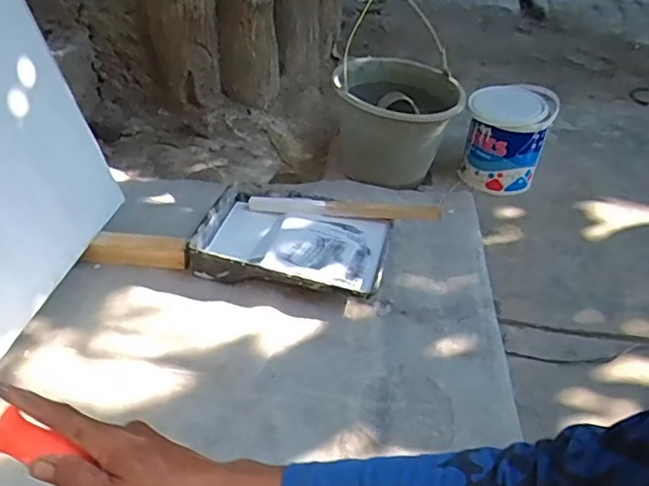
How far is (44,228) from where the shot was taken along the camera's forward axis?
38.69 inches

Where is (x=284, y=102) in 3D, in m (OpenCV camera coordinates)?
(-0.115, -0.406, 1.703)

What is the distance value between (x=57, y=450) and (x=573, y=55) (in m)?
2.366

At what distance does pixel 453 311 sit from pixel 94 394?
61.7cm

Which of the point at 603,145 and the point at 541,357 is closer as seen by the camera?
the point at 541,357

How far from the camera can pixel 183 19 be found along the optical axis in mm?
1426

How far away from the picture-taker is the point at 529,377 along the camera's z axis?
935mm

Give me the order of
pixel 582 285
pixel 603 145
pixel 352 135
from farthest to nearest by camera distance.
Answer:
pixel 603 145 > pixel 352 135 > pixel 582 285

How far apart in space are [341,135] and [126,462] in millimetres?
1023

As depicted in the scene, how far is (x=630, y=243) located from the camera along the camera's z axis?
1260 millimetres

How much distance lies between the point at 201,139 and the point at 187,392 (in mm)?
848

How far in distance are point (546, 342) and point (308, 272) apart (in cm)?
43.8

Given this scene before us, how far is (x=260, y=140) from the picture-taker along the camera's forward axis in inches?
61.77

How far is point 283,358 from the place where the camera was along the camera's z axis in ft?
3.076

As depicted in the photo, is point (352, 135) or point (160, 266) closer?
point (160, 266)

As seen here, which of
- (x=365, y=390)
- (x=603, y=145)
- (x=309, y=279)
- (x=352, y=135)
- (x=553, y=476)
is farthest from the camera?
(x=603, y=145)

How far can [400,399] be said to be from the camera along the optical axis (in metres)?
0.893

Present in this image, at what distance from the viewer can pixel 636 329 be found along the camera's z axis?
105.1cm

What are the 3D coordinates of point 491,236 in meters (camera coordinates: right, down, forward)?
(0.356, -0.013, 1.236)

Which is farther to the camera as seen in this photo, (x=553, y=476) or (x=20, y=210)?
(x=20, y=210)

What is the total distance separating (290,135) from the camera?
1590mm

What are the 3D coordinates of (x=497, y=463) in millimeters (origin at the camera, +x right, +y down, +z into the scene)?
(119, 152, 395)

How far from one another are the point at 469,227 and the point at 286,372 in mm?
548
